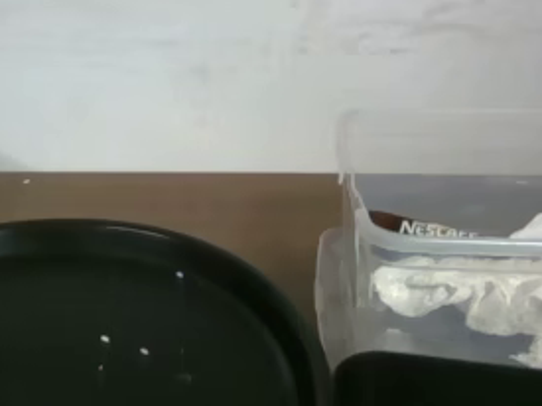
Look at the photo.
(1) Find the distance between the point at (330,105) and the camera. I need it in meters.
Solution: Looks like 0.608 meters.
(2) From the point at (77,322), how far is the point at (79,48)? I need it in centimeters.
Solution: My estimate is 29.3 centimeters.
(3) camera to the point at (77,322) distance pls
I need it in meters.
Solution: Maybe 0.395 meters.
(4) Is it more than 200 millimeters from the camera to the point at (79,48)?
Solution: yep
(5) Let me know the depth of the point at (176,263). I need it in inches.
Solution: The point at (176,263) sits about 18.0 inches away.
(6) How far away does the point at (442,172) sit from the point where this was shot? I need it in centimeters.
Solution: Roughly 47.3 centimeters.
